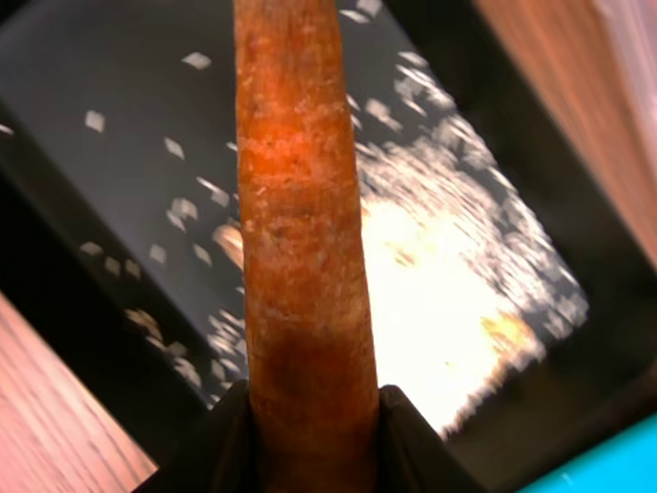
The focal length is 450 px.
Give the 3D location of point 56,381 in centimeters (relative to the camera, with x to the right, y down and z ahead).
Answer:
(-12.3, 6.1, 19.5)

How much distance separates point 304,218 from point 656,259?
19.5 centimetres

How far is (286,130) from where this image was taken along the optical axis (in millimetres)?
84

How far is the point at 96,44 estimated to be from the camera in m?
0.179

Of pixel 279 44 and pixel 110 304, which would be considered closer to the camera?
pixel 279 44

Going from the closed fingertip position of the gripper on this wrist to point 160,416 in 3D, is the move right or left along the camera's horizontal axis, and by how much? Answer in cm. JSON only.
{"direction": "left", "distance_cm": 6.7}

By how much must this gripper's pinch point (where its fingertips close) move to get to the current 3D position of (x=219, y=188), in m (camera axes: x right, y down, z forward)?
(-0.043, -0.059, 0.093)

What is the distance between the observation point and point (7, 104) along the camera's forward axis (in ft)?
0.589

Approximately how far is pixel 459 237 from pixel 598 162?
68 millimetres

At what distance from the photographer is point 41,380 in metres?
0.195

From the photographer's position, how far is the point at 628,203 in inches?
7.71

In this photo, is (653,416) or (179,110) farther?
(653,416)

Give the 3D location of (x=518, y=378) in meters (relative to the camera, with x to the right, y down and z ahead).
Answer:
(0.085, 0.060, 0.201)

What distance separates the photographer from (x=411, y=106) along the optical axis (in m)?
0.188

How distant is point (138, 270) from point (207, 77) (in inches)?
3.41

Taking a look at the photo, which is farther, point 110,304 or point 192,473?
point 110,304

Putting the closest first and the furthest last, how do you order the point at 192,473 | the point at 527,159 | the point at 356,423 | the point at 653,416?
1. the point at 192,473
2. the point at 356,423
3. the point at 527,159
4. the point at 653,416

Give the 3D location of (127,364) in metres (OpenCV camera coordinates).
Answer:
(-0.086, 0.051, 0.188)

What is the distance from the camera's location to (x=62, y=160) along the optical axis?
18.3 cm

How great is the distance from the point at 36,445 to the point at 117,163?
135 millimetres

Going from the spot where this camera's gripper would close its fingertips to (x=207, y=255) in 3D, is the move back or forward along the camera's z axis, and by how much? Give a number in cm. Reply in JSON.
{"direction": "forward", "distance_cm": 9.5}

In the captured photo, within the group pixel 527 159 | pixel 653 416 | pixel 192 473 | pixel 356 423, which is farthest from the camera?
pixel 653 416

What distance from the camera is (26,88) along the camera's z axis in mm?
179

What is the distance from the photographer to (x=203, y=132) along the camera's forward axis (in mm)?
185

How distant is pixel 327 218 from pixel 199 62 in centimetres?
13.2

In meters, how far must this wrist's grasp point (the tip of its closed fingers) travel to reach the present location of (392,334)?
0.096

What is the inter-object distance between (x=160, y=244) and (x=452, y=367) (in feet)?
0.448
